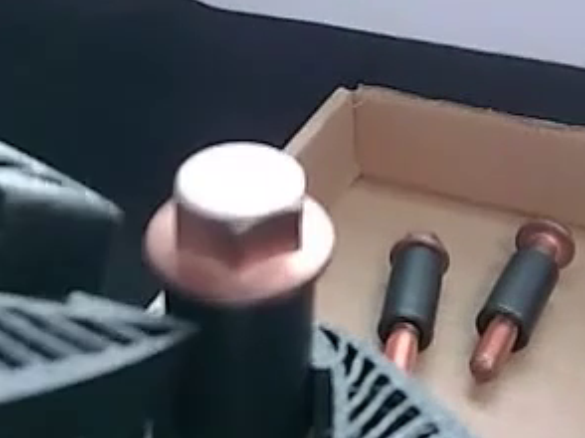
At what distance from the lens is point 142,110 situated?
16.69 inches

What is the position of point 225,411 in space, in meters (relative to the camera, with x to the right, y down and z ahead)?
(-0.008, 0.024, 0.114)

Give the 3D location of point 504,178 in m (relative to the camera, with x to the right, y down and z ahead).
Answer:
(0.080, -0.016, 0.347)

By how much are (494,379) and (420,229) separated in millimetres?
78

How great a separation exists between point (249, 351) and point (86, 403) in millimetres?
23

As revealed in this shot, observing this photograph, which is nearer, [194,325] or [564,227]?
[194,325]

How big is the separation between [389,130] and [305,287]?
25.9 centimetres

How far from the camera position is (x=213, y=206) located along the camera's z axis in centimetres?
9.5

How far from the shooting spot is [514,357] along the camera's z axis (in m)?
0.291

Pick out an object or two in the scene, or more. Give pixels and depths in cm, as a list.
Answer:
- smooth black cylindrical sleeve (235, 391): 11.1 cm

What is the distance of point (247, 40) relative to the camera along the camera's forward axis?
48.2cm

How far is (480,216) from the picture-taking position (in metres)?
0.351

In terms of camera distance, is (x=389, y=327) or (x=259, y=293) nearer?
(x=259, y=293)

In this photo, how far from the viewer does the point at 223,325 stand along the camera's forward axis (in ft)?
0.338

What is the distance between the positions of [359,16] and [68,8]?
174 mm

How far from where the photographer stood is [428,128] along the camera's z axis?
0.350 m

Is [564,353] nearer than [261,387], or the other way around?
[261,387]

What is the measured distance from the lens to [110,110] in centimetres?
42.5
